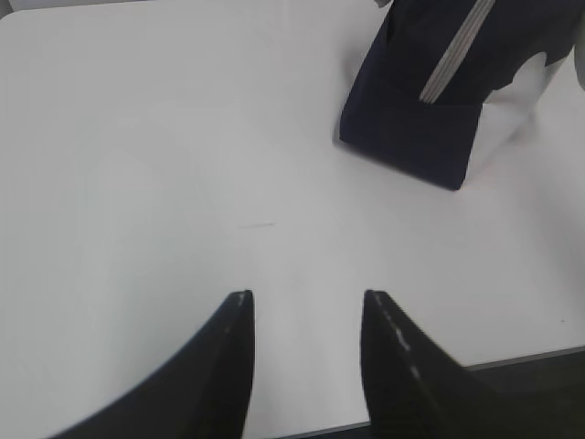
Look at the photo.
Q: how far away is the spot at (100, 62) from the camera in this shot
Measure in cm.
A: 63.3
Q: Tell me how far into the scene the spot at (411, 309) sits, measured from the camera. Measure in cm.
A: 40.9
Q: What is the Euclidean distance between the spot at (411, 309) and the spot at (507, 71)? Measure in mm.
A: 235
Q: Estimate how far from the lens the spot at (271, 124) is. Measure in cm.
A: 55.7
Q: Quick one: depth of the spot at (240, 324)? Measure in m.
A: 0.098
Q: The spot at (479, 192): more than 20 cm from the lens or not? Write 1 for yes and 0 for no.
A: 1
